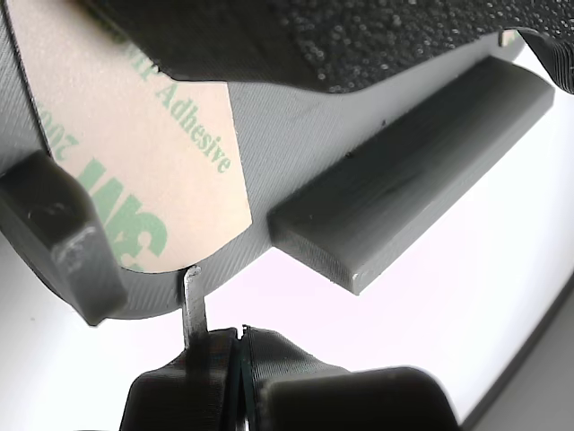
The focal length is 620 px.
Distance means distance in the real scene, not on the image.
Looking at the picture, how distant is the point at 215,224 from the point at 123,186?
23mm

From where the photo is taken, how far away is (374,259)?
11.0cm

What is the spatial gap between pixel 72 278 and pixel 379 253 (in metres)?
0.063

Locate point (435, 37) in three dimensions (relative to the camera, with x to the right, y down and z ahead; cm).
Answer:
(1.4, -2.0, 6.0)

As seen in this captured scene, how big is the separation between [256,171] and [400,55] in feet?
0.170

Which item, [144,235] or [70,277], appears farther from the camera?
[144,235]

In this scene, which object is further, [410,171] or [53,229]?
[410,171]

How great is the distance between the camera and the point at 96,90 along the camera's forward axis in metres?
0.076

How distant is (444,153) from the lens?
12.8 centimetres

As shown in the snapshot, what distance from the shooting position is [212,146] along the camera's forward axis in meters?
0.097

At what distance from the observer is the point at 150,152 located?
0.088 m

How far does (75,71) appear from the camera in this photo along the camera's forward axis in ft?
0.237

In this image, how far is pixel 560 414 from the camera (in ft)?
2.128

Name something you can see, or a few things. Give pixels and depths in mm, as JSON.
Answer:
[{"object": "tan adhesive tape strip", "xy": [135, 153], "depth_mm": 86}]

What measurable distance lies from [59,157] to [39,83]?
0.037 ft

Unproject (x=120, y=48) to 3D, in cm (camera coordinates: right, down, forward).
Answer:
(-2.4, -2.4, 7.6)

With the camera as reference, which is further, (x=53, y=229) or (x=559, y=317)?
(x=559, y=317)

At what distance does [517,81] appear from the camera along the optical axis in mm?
150
